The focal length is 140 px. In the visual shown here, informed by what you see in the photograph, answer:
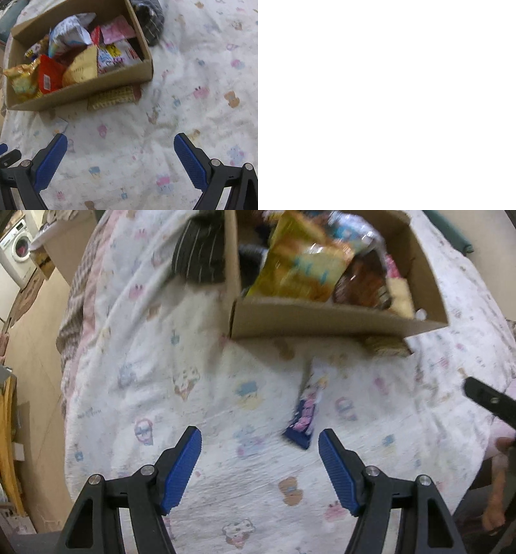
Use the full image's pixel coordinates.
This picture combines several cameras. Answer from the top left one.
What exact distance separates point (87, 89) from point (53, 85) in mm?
61

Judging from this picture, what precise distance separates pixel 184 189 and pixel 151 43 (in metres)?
0.266

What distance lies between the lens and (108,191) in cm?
17.6

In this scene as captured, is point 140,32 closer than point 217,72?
Yes

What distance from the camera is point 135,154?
189 mm

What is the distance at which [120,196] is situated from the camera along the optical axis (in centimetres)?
16.7

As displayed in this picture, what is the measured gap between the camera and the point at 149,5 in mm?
233

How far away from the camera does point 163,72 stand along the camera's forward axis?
234 mm

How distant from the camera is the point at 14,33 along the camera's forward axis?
0.685ft

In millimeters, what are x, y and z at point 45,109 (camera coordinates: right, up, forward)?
(-190, -14, 268)

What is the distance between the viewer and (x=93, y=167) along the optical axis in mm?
197

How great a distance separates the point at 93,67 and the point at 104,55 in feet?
0.148

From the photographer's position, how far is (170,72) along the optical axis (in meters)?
0.226

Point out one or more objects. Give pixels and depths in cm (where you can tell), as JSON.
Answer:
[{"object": "dark striped cloth", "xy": [148, 16], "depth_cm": 22.1}, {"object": "cardboard box", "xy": [82, 93]}, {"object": "patterned quilt", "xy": [214, 60], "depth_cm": 19.4}, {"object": "tan wafer packet", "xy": [113, 96], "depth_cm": 22.1}]

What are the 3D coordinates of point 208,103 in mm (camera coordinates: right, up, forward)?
(118, 1, 176)

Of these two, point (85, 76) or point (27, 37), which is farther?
point (27, 37)

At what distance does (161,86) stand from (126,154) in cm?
12.1
